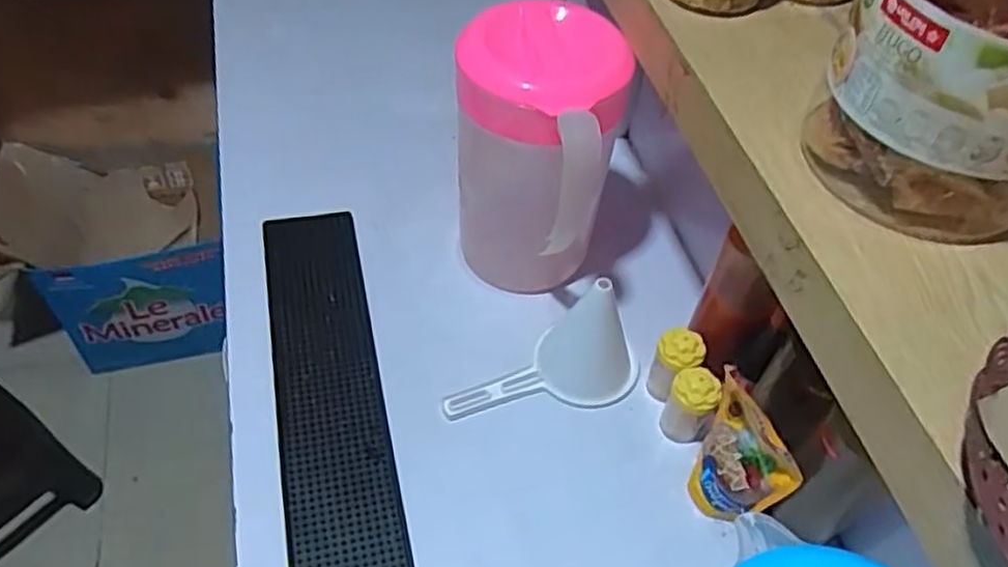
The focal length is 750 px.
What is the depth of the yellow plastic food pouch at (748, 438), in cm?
62.5
